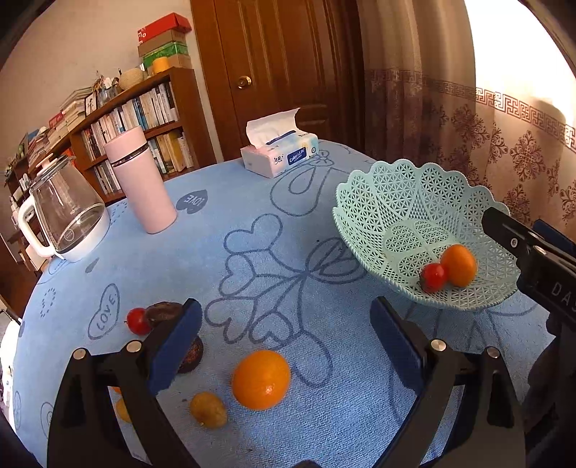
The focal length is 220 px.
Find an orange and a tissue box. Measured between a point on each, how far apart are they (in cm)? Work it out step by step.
Orange: pixel (261, 379), depth ≈ 11.7 cm
Tissue box: pixel (283, 153), depth ≈ 37.0 cm
Difference in the image plane ≈ 23.5 cm
Depth difference = 37.0 - 11.7 = 25.3 cm
Total distance = sqrt(difference in the image plane^2 + depth difference^2) = sqrt(23.5^2 + 25.3^2) = 34.5 cm
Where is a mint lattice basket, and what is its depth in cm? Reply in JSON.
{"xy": [399, 215], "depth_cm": 25.4}
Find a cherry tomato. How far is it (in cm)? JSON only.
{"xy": [432, 275], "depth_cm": 16.1}
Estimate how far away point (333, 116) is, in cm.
104.3
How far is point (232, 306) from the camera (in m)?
0.197
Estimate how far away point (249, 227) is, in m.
0.281
